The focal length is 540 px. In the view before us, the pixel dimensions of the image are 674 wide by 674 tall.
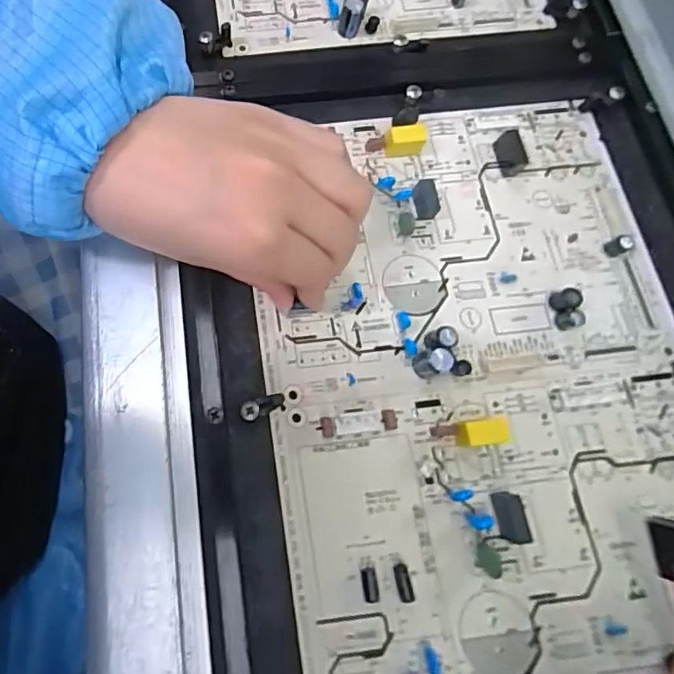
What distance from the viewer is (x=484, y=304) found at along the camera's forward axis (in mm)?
287

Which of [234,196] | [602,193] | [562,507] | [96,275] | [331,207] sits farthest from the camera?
[602,193]

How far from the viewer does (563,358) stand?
0.291 metres

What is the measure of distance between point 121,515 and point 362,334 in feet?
0.438

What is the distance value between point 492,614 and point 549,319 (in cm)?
13.0

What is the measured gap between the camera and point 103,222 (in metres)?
0.196

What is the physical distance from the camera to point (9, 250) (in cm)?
40.0

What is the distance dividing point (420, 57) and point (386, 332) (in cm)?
15.7

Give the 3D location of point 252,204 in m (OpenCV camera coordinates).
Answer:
(-0.030, -0.047, 0.182)

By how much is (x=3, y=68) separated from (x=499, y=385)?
0.258 meters

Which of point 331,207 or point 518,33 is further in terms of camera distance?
point 518,33

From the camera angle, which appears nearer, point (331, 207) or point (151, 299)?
point (331, 207)

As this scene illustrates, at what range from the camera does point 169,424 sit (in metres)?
0.243

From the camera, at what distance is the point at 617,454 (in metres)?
0.287

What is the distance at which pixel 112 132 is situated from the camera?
6.76 inches

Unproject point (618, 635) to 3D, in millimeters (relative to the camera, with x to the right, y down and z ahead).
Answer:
(105, 111, 273)

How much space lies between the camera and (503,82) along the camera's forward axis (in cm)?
30.8

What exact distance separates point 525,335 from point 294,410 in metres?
0.118

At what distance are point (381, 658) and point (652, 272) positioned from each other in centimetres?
22.0

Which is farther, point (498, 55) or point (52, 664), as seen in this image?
point (52, 664)

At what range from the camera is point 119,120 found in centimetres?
17.0

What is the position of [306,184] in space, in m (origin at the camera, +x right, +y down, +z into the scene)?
(-0.012, -0.058, 0.196)

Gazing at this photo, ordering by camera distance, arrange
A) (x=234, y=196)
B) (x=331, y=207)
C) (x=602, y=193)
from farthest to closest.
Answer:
(x=602, y=193), (x=331, y=207), (x=234, y=196)
